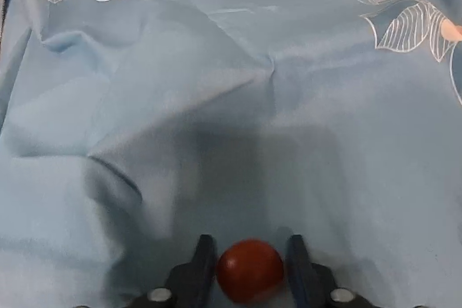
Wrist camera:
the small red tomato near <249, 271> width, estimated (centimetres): 2.8
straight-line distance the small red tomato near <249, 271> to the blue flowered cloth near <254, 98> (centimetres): 9.0
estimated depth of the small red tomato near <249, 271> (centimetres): 10.2
